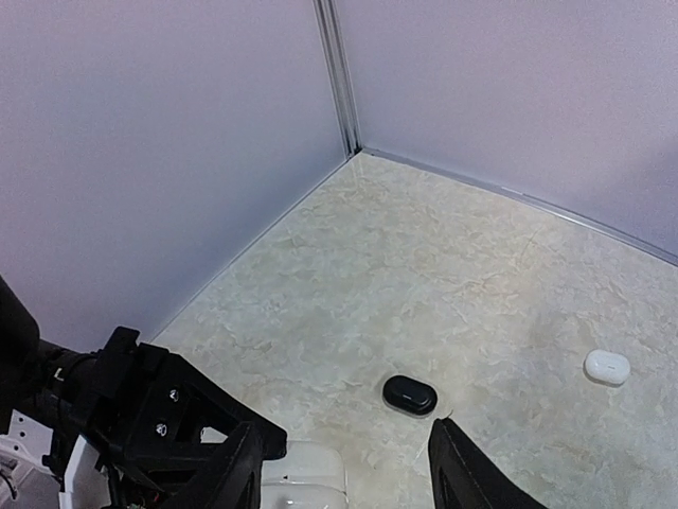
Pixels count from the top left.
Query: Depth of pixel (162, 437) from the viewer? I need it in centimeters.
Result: 14.8 cm
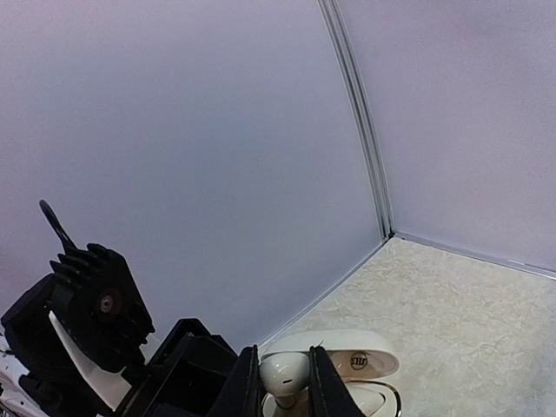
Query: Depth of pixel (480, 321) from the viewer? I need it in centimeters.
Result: 43.3 cm
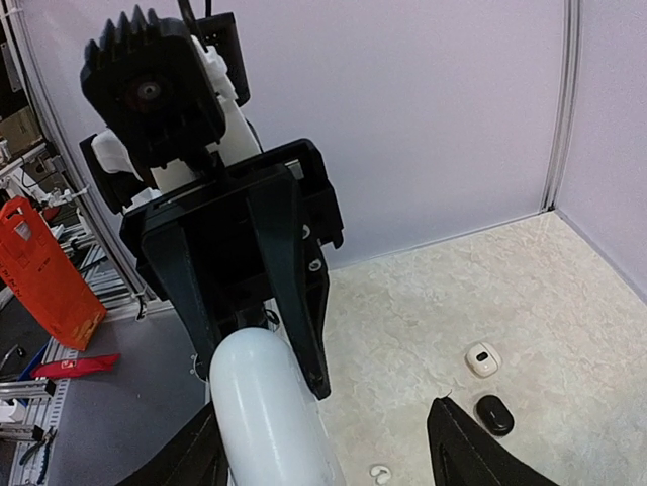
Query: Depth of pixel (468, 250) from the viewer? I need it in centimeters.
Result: 67.8 cm
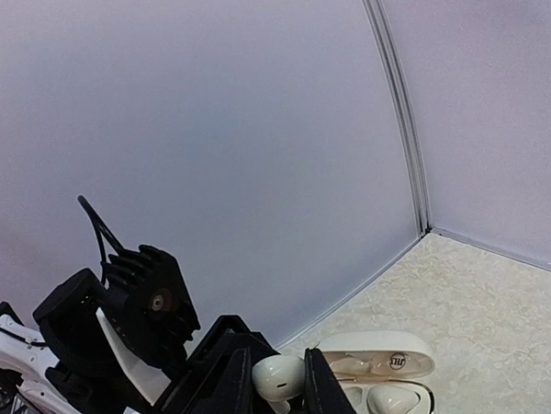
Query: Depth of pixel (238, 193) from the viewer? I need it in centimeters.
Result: 54.4 cm
